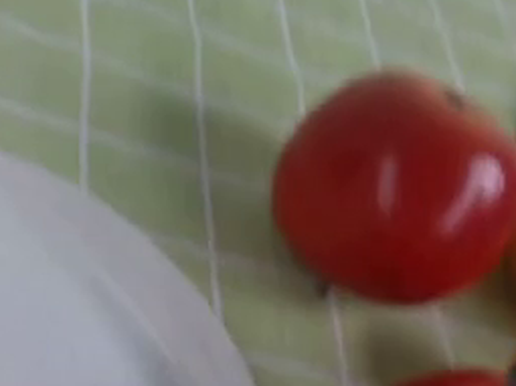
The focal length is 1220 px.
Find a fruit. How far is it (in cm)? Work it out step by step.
Location: (397, 176)
Edges: (290, 139), (508, 242)
Span in the image = √((508 - 290)² + (242 - 139)²) = 241 px
Physical span ≈ 7.6 cm
Distance from the camera = focal length · physical span / span in the image = 1220 · 7.6 / 241 = 38.5 cm
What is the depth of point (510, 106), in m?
0.569
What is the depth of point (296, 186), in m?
0.400
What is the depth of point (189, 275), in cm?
39.3
